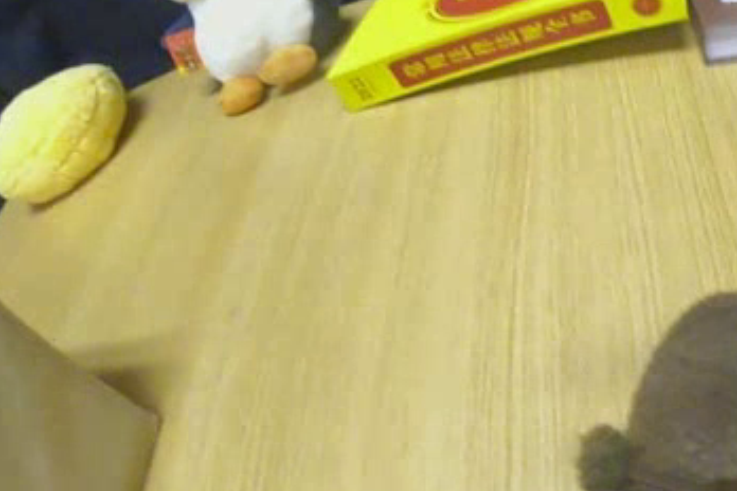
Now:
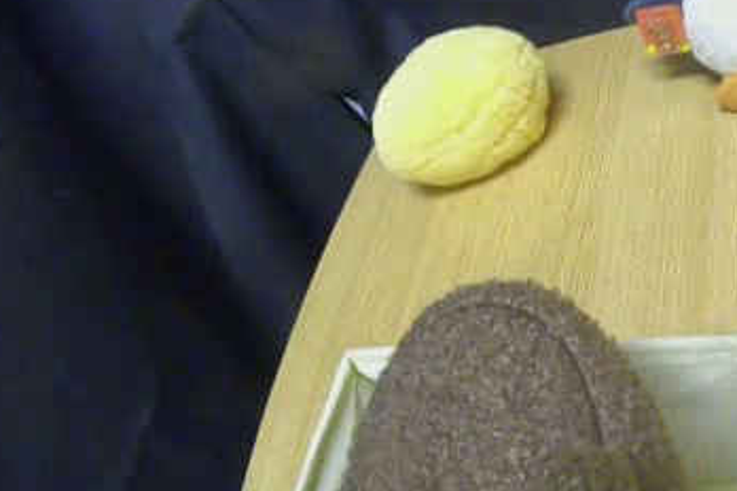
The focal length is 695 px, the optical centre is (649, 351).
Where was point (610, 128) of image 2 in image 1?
[156, 141]
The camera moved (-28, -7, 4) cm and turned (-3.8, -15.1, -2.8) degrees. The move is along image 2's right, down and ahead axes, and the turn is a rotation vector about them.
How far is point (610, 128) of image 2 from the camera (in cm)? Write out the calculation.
In image 1: (156, 141)
Lens distortion: too large to triangulate
Depth by eye ≈ 55.4 cm
